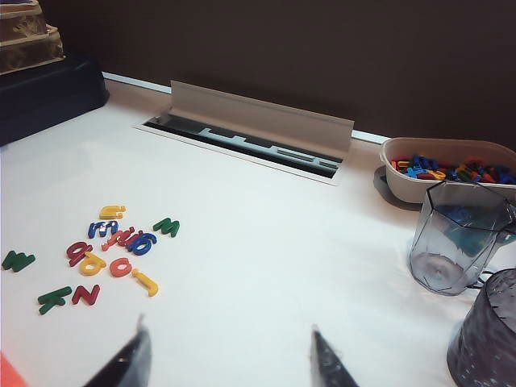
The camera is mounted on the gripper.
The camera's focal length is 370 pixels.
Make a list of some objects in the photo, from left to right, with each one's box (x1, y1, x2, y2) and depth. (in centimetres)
- black case: [0, 53, 109, 145]; 63.0 cm
- red plastic letter: [66, 242, 93, 267]; 43.1 cm
- red plastic letter: [72, 285, 100, 305]; 38.7 cm
- yellow plastic letter: [80, 252, 106, 276]; 42.0 cm
- yellow plastic letter: [99, 206, 126, 219]; 48.8 cm
- red plastic letter: [101, 231, 123, 251]; 44.8 cm
- red plastic letter: [110, 257, 132, 277]; 41.5 cm
- red plastic letter: [118, 227, 135, 247]; 44.7 cm
- yellow plastic letter: [131, 268, 158, 297]; 39.2 cm
- beige plastic container: [380, 137, 516, 203]; 47.9 cm
- clear plastic cup: [410, 181, 516, 295]; 33.5 cm
- yellow plastic letter: [428, 170, 446, 180]; 51.0 cm
- dark mesh cup: [447, 269, 516, 387]; 28.6 cm

